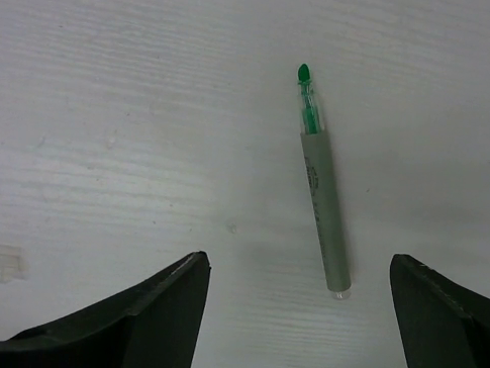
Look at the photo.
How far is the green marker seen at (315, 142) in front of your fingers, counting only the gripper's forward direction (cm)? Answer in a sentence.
Ignoring sideways offset, the green marker is ahead of the fingertips along the tool axis by 4 centimetres.

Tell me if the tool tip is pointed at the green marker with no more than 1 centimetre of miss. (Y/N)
N

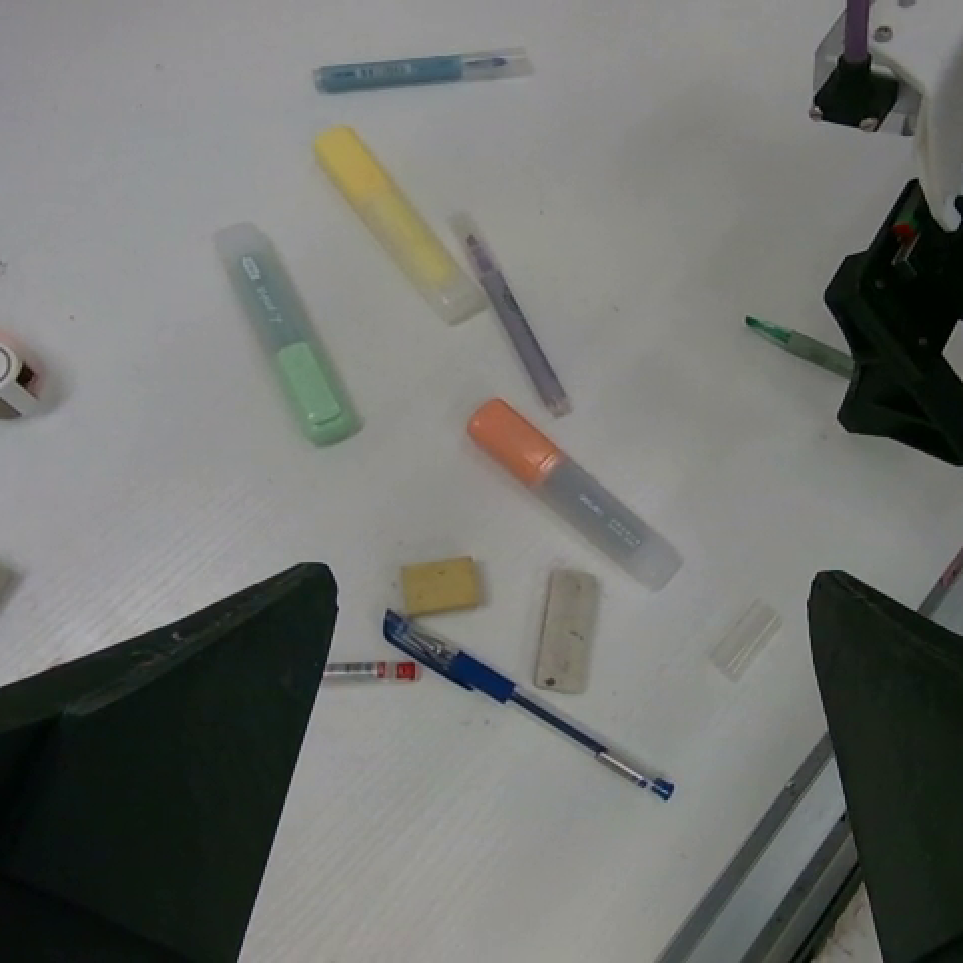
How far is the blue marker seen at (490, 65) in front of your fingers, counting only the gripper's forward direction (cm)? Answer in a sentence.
Ignoring sideways offset, the blue marker seen at (490, 65) is ahead of the fingertips along the tool axis by 39 centimetres.

